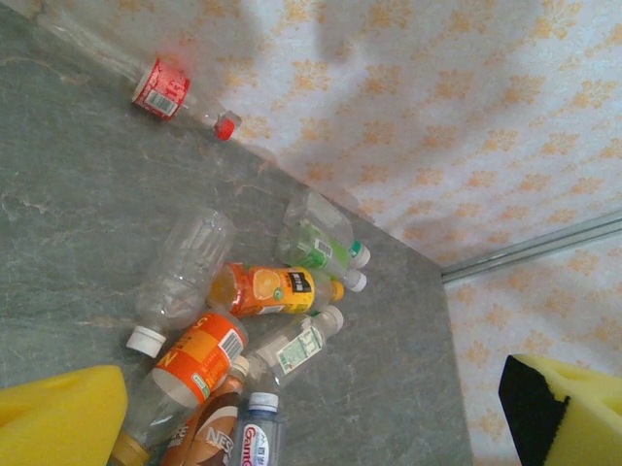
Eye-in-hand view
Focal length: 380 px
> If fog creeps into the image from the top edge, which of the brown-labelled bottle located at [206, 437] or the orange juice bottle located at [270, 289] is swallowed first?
the orange juice bottle
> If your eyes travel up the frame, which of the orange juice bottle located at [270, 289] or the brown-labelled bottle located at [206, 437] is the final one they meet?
the orange juice bottle
